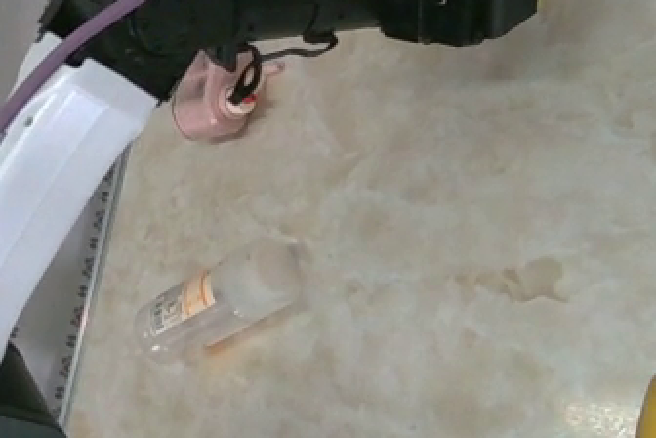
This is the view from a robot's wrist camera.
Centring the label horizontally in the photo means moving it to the right.
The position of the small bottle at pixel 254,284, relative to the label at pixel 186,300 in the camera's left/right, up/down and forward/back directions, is 5.6cm right, 2.1cm up and 3.7cm back.
